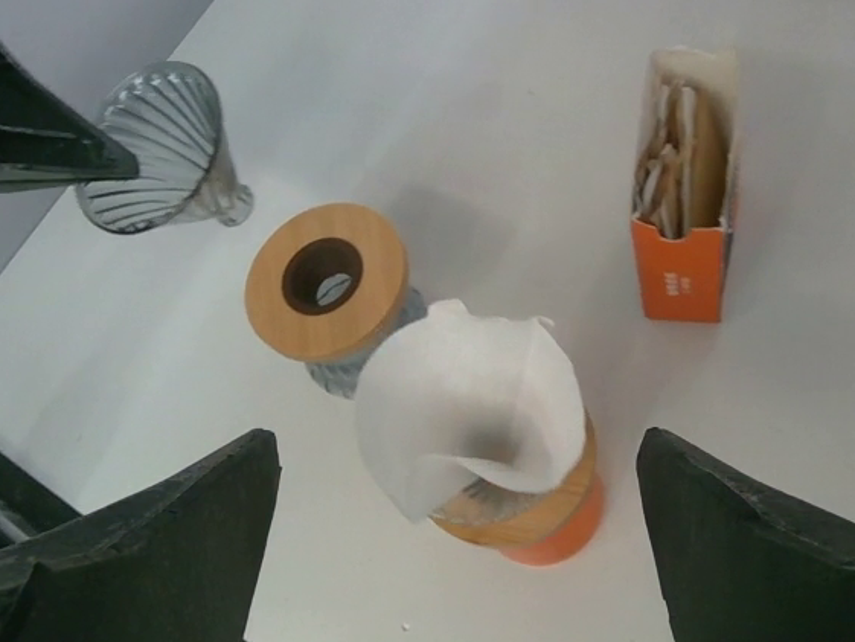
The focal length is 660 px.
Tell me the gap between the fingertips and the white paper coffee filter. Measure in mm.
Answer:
144 mm.
